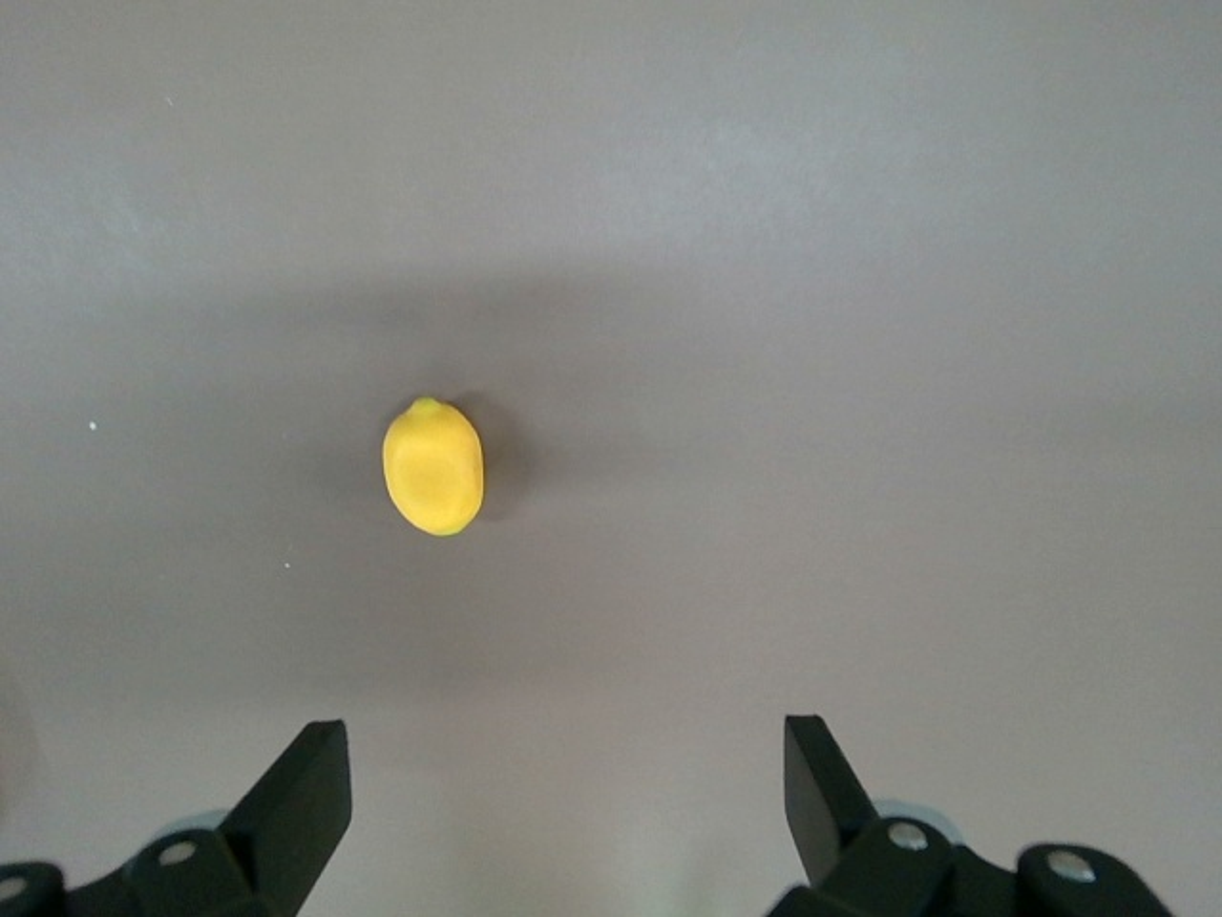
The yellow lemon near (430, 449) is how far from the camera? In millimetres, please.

Looks like 448 millimetres.

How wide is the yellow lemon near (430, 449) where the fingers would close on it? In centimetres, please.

My estimate is 5.9 centimetres.

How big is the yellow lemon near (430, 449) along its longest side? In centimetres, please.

It comes to about 8.6 centimetres.

